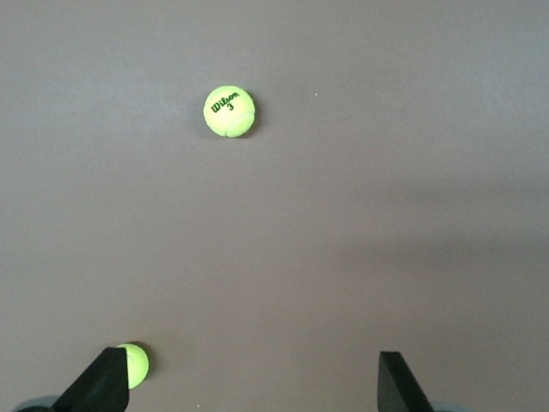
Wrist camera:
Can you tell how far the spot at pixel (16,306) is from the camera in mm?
678 millimetres or so.
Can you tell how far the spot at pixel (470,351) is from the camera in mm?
655 millimetres or so.
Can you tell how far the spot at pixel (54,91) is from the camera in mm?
622 millimetres or so.
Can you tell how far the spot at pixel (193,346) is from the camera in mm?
675 millimetres or so.
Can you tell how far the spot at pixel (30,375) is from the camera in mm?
696 millimetres or so.
